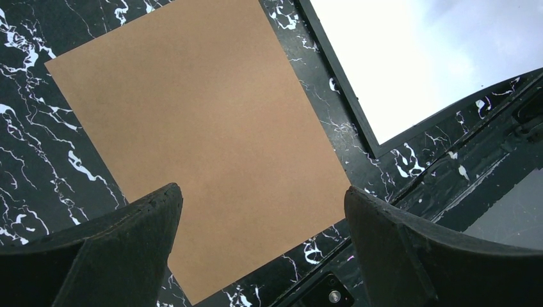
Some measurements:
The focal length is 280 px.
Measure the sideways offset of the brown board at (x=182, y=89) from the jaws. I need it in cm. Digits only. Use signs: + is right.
-11.8
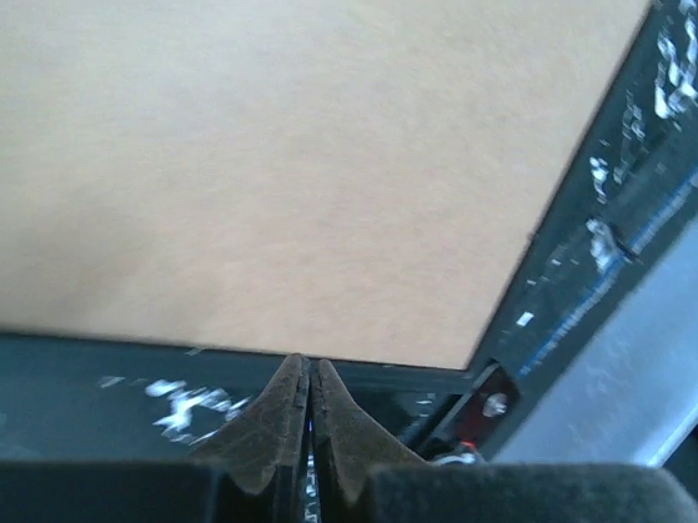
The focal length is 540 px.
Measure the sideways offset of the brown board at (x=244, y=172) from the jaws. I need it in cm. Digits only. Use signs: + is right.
-2.6
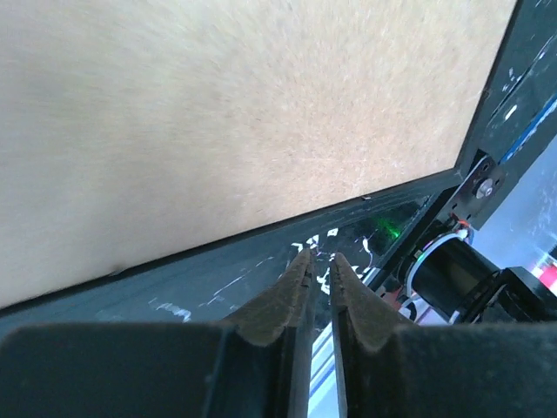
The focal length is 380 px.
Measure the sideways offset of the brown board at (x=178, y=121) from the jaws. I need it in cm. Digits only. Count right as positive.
-5.3
